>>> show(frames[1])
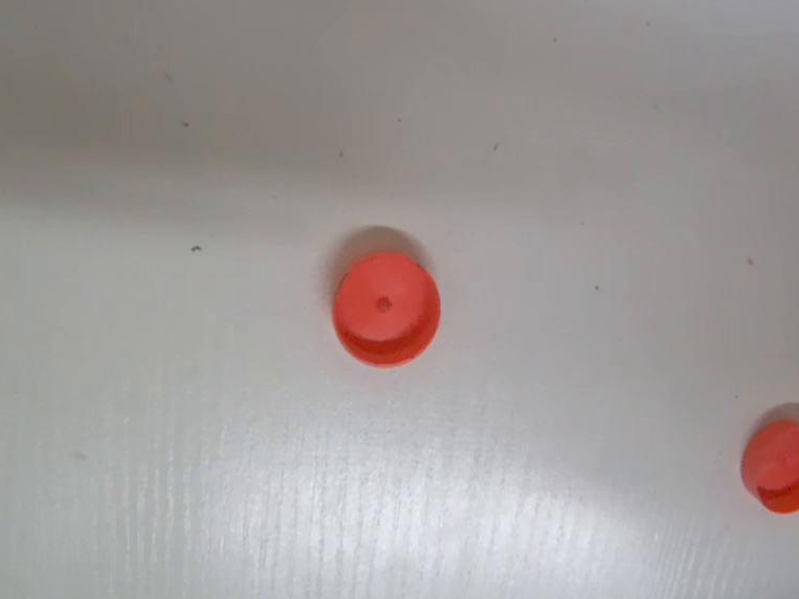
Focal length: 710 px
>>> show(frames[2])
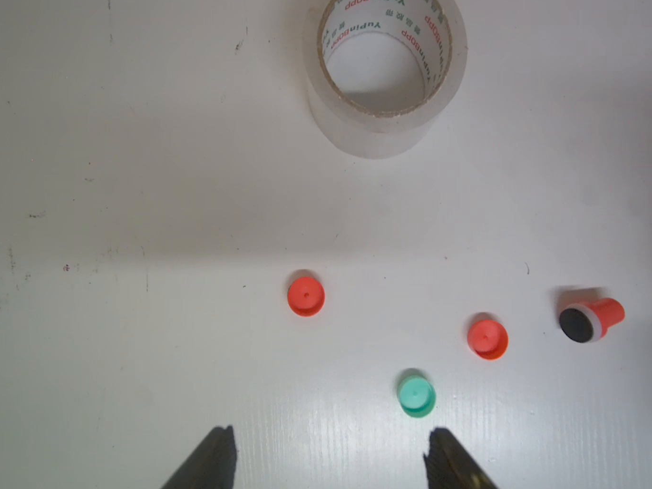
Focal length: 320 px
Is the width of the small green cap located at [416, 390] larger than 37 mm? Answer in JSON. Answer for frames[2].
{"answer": false}
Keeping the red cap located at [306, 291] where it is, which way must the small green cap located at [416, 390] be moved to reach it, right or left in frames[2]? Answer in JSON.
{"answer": "left"}
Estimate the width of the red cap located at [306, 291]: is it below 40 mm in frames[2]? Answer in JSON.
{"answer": true}
